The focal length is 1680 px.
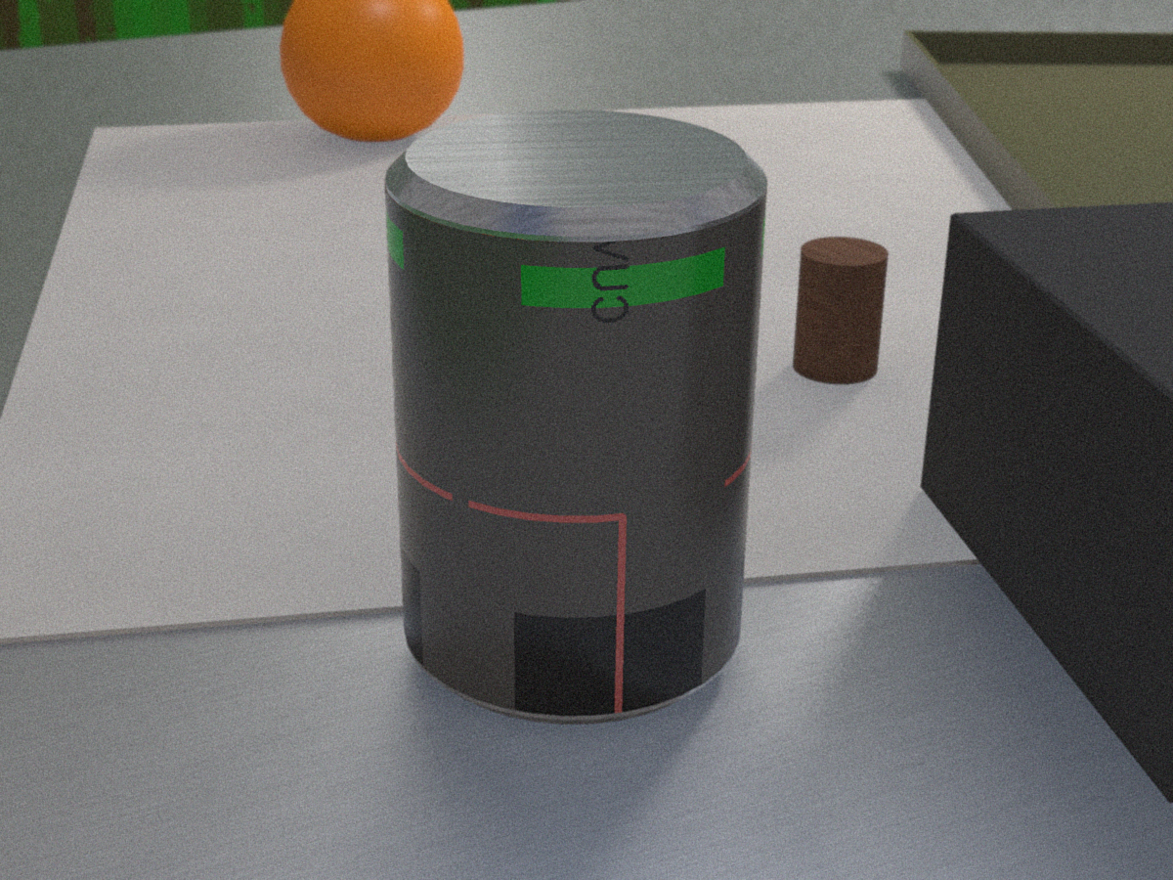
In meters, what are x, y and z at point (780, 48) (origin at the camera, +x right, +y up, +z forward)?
(0.104, 0.210, 0.900)

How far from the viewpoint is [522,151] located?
326 millimetres

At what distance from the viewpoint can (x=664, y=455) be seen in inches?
12.43

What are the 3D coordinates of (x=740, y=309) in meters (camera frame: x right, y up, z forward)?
(0.029, 0.025, 0.317)

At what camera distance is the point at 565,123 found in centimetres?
34.4

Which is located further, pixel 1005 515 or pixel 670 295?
pixel 1005 515

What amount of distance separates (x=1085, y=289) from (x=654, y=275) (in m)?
0.111

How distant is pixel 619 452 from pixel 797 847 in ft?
0.264

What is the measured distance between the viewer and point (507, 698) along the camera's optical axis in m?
0.338

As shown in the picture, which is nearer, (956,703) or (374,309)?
(956,703)

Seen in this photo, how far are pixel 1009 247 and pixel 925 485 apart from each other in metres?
0.077

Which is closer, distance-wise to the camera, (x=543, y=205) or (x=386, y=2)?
(x=543, y=205)

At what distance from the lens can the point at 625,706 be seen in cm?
33.8

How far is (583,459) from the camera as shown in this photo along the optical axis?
31.2cm

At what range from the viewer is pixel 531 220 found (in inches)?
11.59

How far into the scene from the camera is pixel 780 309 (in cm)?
55.2

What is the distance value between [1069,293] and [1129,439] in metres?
0.043
